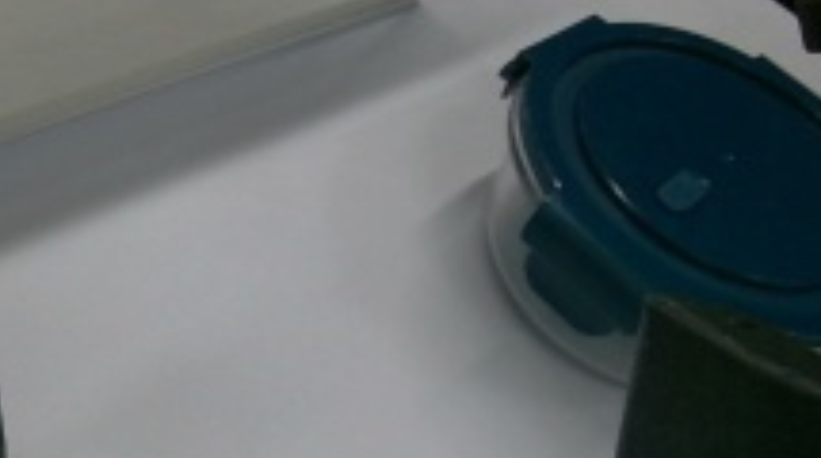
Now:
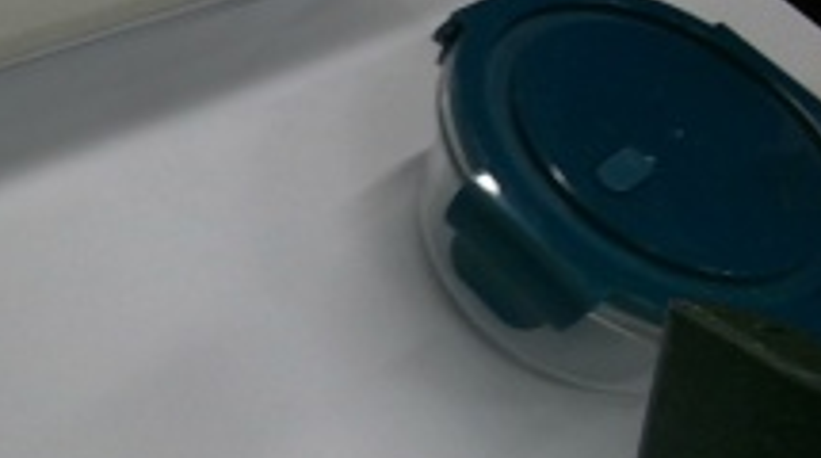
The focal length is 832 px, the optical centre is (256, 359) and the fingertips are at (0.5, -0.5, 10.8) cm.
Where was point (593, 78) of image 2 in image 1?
[651, 108]
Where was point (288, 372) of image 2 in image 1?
[378, 375]
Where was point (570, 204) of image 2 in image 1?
[634, 222]
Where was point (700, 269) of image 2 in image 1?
[753, 279]
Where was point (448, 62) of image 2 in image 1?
[516, 95]
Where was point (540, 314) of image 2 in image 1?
[610, 322]
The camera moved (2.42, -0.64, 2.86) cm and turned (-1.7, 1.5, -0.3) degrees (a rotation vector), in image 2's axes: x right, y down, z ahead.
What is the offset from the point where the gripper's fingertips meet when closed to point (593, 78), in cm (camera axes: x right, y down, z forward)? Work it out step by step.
In image 1: (651, 108)
Lens distortion: small
Corrected for the turn = (651, 108) rotated by (1.7, -1.5, 0.3) degrees = (630, 86)
Parallax in x = 630 - 593 = 37 px
Pixels from centre = 630 - 256 = 374 px
Depth = (focal length · move right - pixels from centre · move ahead) / parallax = (832 · 2.42 - 374 · 2.86) / 37 = (2013.44 - 1069.64) / 37 = 943.8 / 37 = 25.5 cm
Right of the camera ≈ 10.4 cm
Down from the camera ≈ -8.7 cm
Offset = (right, down, depth) - fingertips = (10.4, -8.7, 25.5) - (0.5, -0.5, 10.8) = (9.9, -8.2, 14.7) cm
Would closing now pinch that exact spot? no
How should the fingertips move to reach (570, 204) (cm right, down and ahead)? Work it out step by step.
In image 1: (634, 222)
Lens distortion: small
Corrected for the turn = (634, 222) rotated by (1.7, -1.5, 0.3) degrees = (611, 200)
Parallax in x = 611 - 570 = 41 px
Pixels from centre = 611 - 256 = 355 px
Depth = (focal length · move right - pixels from centre · move ahead) / parallax = (832 · 2.42 - 355 · 2.86) / 41 = (2013.44 - 1015.3) / 41 = 998.14 / 41 = 24.3 cm
Right of the camera = (x - centre x) · depth / focal length = (570 - 256) · 24.3 / 832 = 9.2 cm
Down from the camera = (y - centre y) · depth / focal length = (204 - 359) · 24.3 / 832 = -4.5 cm
Offset = (right, down, depth) - fingertips = (9.2, -4.5, 24.3) - (0.5, -0.5, 10.8) = (8.7, -4.0, 13.5) cm
Would closing now pinch that exact spot? no
